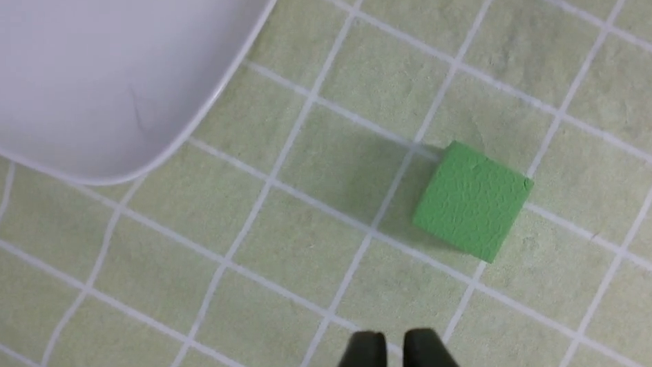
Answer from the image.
Operator: what is distance of the surface at [131, 330] to the camera
Robot: 0.27 m
Operator: what is distance of the surface at [518, 155] to the camera
Robot: 0.26 m
Operator: what is distance of the surface at [84, 316] to the camera
Robot: 0.27 m
Operator: what is distance of the surface at [190, 130] to the camera
Robot: 0.25 m
Operator: what is distance of the surface at [73, 79] to the camera
Robot: 0.28 m
Operator: what is distance of the surface at [11, 167] to the camera
Robot: 0.28 m
Operator: How far back from the lens is the surface at [642, 247]?
Robot: 0.26 m
Operator: Roughly how far is the surface at [190, 130] from the surface at [84, 316] in the actual scene?
Robot: 0.10 m
